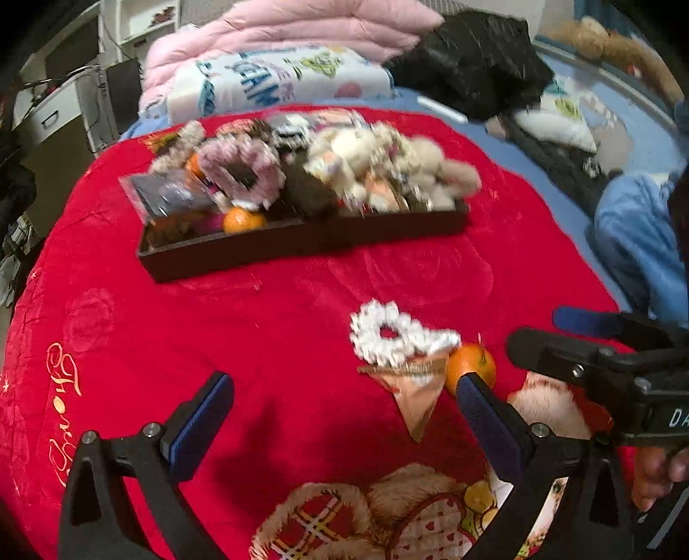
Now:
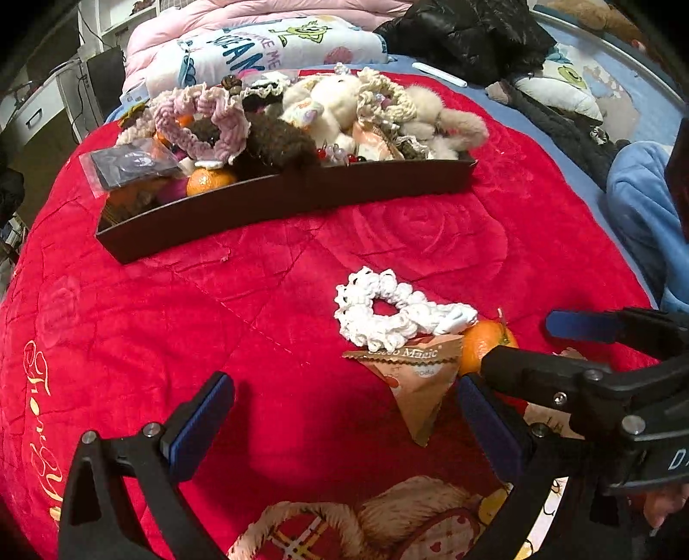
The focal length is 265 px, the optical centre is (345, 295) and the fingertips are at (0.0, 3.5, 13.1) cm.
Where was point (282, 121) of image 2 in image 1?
[310, 175]
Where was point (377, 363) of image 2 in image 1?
[384, 375]
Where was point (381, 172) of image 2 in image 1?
[389, 220]
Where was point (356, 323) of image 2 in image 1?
[367, 345]
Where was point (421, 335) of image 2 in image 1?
[418, 355]
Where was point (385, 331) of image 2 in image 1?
[391, 351]
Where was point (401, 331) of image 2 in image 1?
[402, 351]
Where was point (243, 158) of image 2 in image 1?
[275, 204]
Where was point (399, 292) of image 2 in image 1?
[400, 320]
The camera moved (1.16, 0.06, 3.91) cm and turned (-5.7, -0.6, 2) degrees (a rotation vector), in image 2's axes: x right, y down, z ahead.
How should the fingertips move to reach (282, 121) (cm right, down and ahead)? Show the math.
Match in image 1: (310, 175)
Lens distortion: too large to triangulate
Depth ≈ 13.9 cm
Right of the camera ≈ -4.1 cm
Down from the camera ≈ -11.2 cm
Offset = (right, down, depth) − fingertips = (-4.1, -11.2, 13.9) − (0.0, 3.5, 13.1) = (-4.1, -14.7, 0.8) cm
If I closed now, would that point be between the fingertips? no
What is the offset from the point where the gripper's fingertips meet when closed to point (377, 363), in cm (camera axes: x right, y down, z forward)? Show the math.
Match in image 1: (384, 375)
Lens distortion: too large to triangulate
Depth ≈ 12.0 cm
Right of the camera = (x − centre x) × depth / focal length = (377 − 345) × 12.0 / 265 = 1.4 cm
Down from the camera = (y − centre y) × depth / focal length = (363 − 295) × 12.0 / 265 = 3.1 cm
Offset = (right, down, depth) − fingertips = (1.4, 3.1, 12.0) − (0.0, 3.5, 13.1) = (1.4, -0.4, -1.1) cm
If I closed now, would that point be between the fingertips? yes
